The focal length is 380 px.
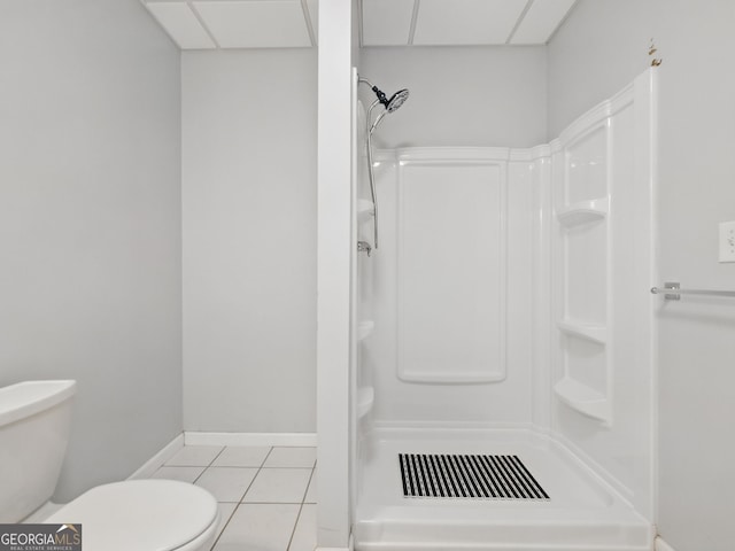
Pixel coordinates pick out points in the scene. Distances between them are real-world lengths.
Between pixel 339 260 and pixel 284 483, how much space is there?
122cm

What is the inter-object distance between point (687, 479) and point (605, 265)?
32.3 inches

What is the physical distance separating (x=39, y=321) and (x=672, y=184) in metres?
2.25

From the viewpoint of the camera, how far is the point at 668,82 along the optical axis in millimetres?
1316

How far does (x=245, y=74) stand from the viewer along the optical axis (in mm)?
2270

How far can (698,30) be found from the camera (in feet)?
3.91

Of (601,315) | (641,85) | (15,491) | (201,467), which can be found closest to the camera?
(15,491)

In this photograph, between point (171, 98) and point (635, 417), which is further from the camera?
point (171, 98)

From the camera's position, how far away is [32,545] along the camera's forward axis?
0.93 meters

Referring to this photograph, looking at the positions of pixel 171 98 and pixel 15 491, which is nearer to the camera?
pixel 15 491

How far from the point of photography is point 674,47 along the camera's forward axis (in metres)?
1.29

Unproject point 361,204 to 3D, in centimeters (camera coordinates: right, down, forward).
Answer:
(-3, -31, 166)

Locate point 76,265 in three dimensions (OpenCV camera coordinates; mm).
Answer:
(-1129, -38, 1479)

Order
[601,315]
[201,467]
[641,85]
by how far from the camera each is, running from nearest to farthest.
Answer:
[641,85] → [601,315] → [201,467]

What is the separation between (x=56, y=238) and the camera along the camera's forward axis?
1397 mm

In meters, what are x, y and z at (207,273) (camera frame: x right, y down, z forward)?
(-0.96, -0.01, 2.28)

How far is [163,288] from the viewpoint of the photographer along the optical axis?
2076 mm

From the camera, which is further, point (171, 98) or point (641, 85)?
point (171, 98)

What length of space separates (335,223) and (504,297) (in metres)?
1.26

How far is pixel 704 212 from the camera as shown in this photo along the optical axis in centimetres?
119

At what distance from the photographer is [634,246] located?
1.48 metres

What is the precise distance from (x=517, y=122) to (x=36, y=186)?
2318 mm

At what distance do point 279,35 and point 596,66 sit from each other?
1.63 m
